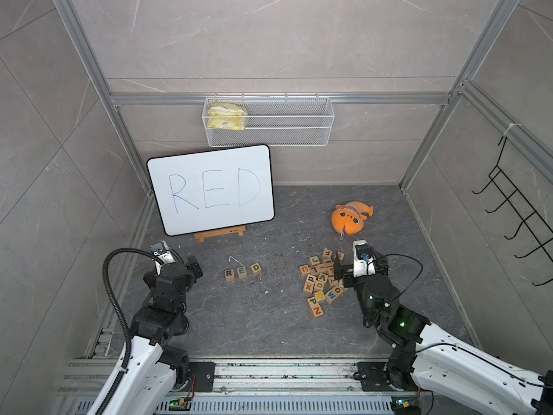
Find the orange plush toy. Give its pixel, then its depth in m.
(348, 219), 1.009 m
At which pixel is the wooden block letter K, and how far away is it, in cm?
(308, 289), 89.0 cm
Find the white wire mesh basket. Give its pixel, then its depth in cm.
(307, 125), 90.1 cm
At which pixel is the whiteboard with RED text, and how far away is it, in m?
(195, 192), 0.946 m
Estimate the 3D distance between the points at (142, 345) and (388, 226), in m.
0.967
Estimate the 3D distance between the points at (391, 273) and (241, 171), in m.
0.650
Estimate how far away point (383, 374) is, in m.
0.750
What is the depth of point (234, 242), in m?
1.042
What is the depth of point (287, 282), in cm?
93.8
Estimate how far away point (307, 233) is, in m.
1.071
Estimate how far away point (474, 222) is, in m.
0.884
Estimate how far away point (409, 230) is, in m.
1.084
